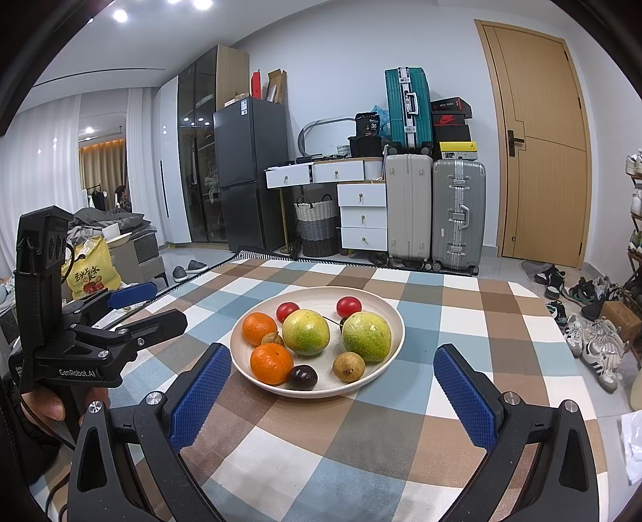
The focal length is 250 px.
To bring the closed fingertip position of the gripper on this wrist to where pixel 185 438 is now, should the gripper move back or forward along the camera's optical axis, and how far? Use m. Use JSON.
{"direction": "back", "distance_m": 0.070}

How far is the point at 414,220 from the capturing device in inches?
59.86

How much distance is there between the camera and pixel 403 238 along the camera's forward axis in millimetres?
1604

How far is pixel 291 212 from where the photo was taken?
7.176 ft

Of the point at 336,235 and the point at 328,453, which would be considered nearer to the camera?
the point at 328,453

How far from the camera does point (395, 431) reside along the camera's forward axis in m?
0.17

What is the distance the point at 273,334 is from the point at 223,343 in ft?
0.30

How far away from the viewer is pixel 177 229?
2.84 m

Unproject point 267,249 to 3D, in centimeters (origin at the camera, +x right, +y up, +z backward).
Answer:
(-59.0, 26.1, -216.0)

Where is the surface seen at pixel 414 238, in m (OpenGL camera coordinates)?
(0.544, 0.265, -1.570)

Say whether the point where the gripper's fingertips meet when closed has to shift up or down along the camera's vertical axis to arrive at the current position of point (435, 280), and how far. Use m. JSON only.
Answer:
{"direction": "up", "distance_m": 0.033}

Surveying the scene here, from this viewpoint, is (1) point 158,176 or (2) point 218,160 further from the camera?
(1) point 158,176

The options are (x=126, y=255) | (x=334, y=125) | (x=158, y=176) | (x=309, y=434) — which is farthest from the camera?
(x=158, y=176)

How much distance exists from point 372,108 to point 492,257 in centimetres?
159.4

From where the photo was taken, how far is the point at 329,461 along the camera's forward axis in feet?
0.48

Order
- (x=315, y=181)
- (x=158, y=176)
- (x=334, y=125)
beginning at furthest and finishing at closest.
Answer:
(x=158, y=176) → (x=334, y=125) → (x=315, y=181)

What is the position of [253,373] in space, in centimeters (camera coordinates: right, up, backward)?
(-7.6, -9.1, -21.5)

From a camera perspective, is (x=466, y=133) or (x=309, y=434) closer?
(x=309, y=434)

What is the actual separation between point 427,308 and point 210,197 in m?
2.65

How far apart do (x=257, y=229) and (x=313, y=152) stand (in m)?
0.88

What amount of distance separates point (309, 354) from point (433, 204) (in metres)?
1.45

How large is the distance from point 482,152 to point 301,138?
5.292 ft

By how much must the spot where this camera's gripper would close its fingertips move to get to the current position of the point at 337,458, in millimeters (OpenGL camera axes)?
(2, -99, -20)

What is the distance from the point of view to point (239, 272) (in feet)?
1.74

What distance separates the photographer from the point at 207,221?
253.9cm

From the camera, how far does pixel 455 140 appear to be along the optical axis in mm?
1285

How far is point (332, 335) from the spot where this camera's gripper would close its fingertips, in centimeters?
16.7
